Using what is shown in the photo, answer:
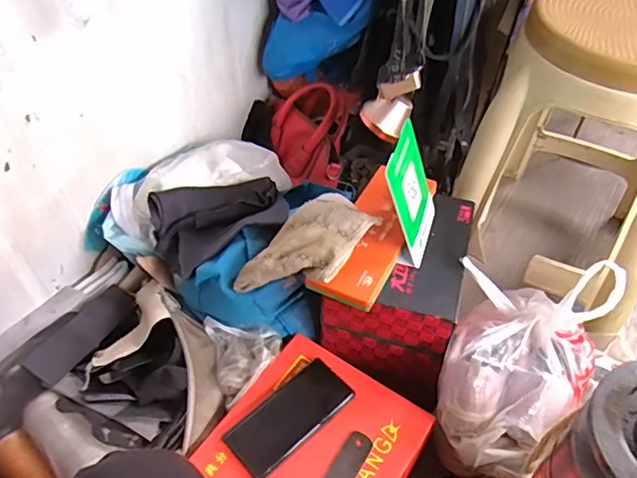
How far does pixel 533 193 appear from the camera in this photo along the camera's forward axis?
1.07 metres

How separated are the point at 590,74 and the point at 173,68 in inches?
22.66

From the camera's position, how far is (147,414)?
2.167 feet

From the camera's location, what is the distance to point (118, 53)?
73.2 centimetres

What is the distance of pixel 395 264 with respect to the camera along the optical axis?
68.7cm

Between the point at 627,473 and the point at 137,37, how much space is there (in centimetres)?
76.4

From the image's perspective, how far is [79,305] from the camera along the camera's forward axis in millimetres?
770

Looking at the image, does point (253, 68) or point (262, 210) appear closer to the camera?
point (262, 210)

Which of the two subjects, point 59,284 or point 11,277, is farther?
point 59,284

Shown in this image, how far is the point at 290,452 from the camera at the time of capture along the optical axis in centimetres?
64.2

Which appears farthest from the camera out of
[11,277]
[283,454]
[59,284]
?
[59,284]

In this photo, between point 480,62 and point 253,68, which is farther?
point 253,68

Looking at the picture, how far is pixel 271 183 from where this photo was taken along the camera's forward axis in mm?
804

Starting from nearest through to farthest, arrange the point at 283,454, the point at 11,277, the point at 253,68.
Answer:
the point at 283,454
the point at 11,277
the point at 253,68

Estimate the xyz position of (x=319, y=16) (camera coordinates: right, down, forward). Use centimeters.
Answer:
(0.1, -34.7, 84.9)

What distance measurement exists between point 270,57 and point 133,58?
0.25m

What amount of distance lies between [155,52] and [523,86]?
0.51 meters

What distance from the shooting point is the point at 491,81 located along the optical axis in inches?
33.57

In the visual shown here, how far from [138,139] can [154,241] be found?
170 mm

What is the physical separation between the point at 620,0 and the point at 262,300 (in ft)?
1.94

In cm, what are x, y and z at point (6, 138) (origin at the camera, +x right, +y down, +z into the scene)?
(-37.2, -11.9, 63.9)

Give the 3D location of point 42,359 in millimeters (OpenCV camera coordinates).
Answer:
(-347, 152, 671)

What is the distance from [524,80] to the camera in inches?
27.54
